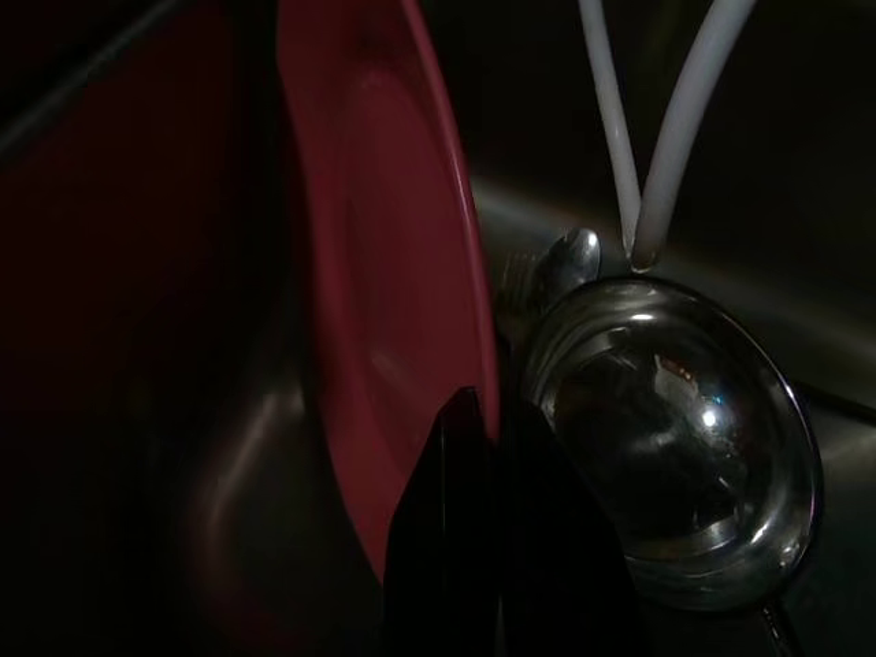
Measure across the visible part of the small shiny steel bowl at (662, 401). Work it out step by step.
Actual span ~ 16.2 cm
Endpoints: (592, 284), (775, 589)
Apparent span = sqrt((775 - 592)**2 + (589 - 284)**2) = 356 px
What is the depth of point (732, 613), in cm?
23.8
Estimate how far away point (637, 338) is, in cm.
29.3
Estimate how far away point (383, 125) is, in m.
0.142
